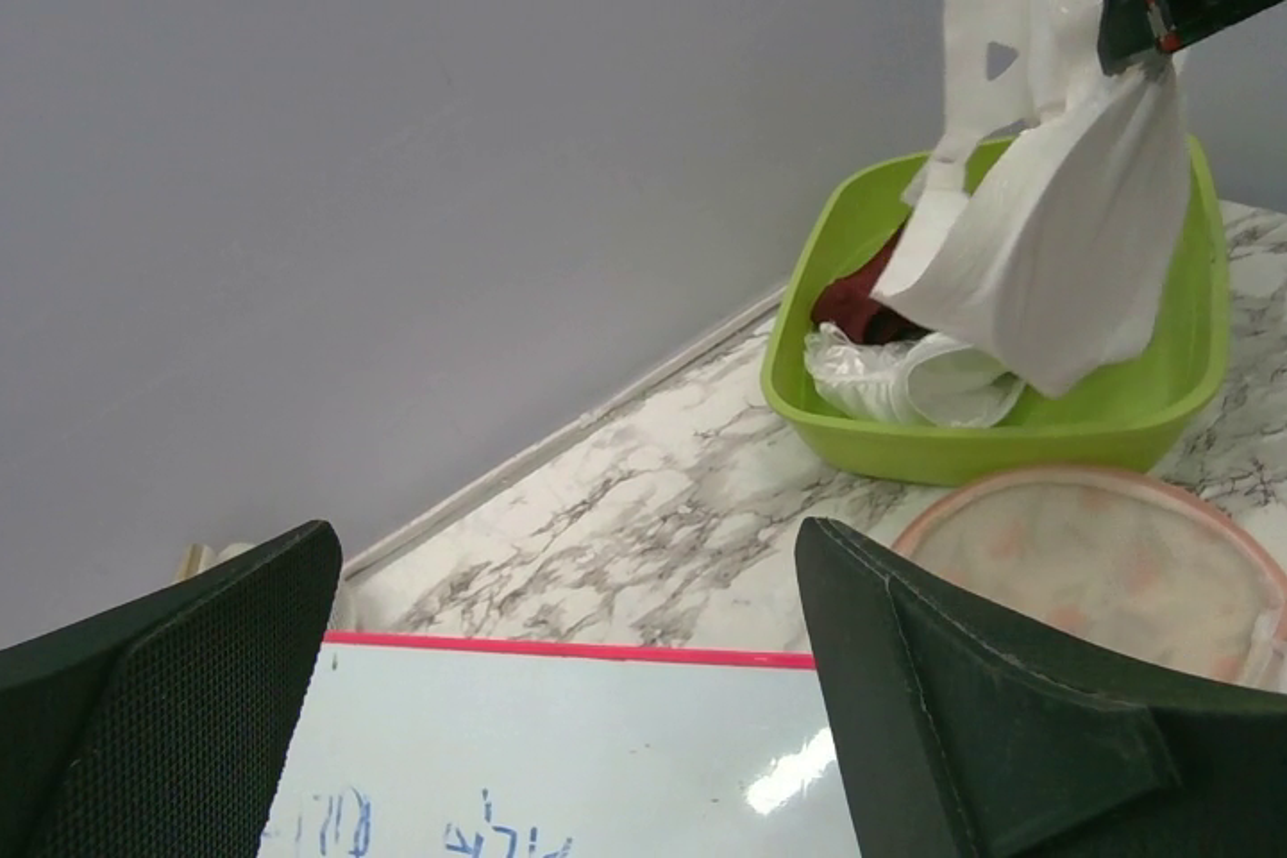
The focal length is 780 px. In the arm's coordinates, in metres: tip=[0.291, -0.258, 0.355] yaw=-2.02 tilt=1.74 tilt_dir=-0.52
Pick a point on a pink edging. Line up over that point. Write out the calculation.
Pink edging: at (358, 639)
Where the gripper would land: below the image
Gap right in the image ≈ -0.185 m
Gap up in the image ≈ 0.134 m
Image right, in the arm's axes = (cos(yaw), sin(yaw)) = (cos(-2.02), sin(-2.02)) = (-0.434, -0.901)
Image up, in the arm's axes = (-sin(yaw), cos(yaw)) = (0.901, -0.434)
Move = gap right × image right + gap up × image up = -0.185 × (-0.434, -0.901) + 0.134 × (0.901, -0.434) = (0.201, 0.109) m
New position = tip + move = (0.291, -0.258) + (0.201, 0.109) = (0.492, -0.149) m
Length of the move = √(0.201² + 0.109²) = 0.229 m
Already lined up (within 0.02 m)? 0.229 ≥ 0.02, so no
